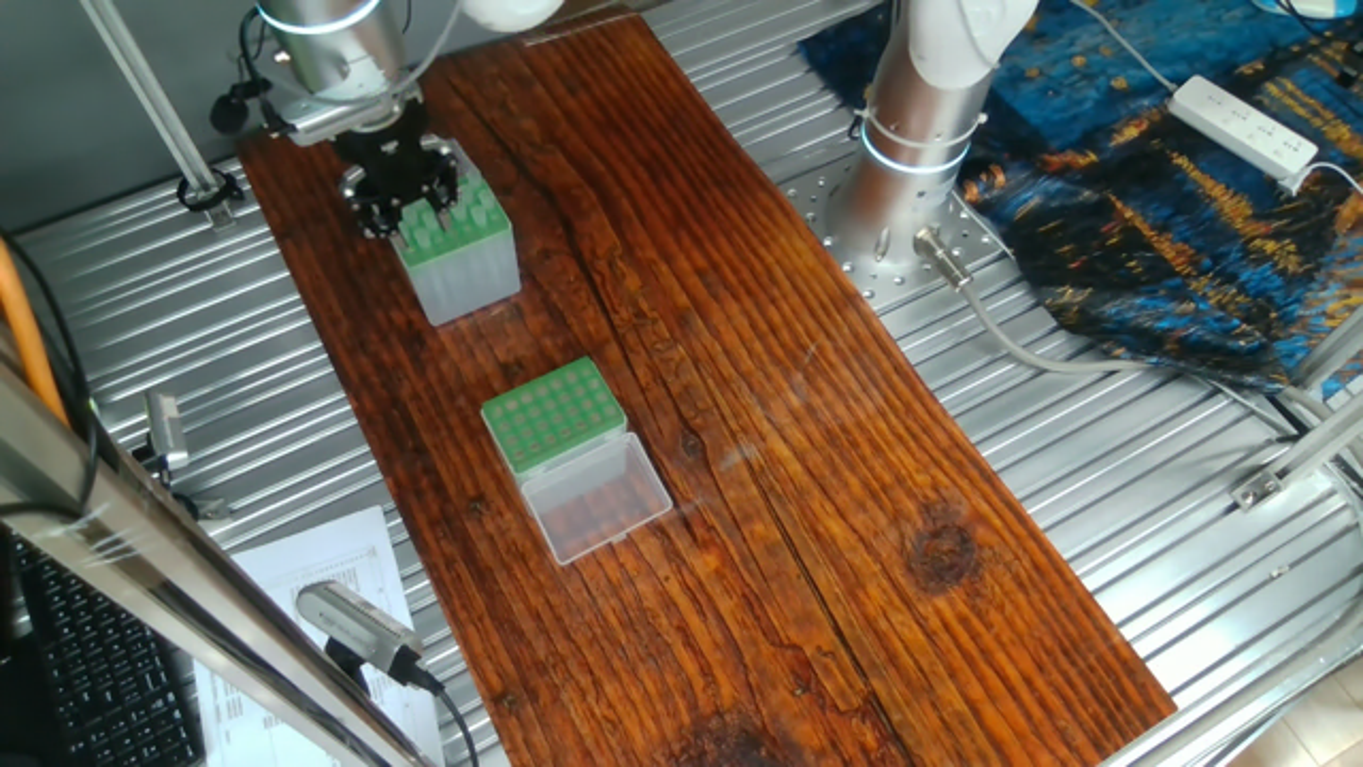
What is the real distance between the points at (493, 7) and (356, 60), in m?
0.16
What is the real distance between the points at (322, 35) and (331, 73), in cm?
4.0
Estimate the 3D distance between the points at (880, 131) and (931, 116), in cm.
7.0
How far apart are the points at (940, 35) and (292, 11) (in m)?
0.58
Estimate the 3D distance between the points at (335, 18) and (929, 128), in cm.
60.9
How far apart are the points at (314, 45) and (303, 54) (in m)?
0.01
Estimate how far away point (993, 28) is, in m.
0.93
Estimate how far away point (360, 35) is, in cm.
77.4
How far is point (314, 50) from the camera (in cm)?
77.2
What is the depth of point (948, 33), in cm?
93.4
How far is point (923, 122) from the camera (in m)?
1.04
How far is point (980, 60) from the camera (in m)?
0.97
